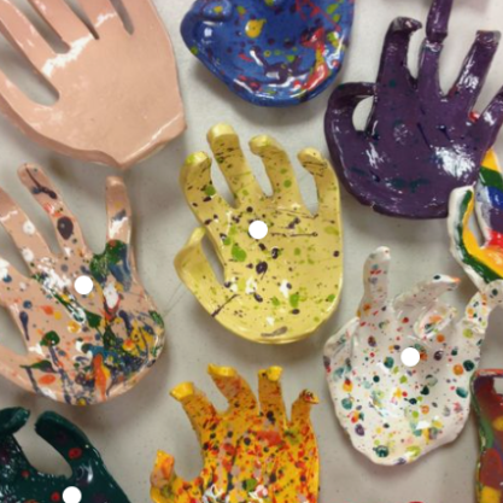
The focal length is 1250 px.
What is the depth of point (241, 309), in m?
0.903
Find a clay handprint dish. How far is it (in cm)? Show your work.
Position in the image: (272, 262)
Opposite edges: (226, 124), (288, 341)
Span in the image = √((288 - 226)² + (341 - 124)²) = 226 px
Physical span ≈ 16.5 cm
Distance = focal length × physical span / span in the image = 1250 × 16.5 / 226 = 91.3 cm
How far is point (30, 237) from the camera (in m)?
0.896
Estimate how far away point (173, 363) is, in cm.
92.7
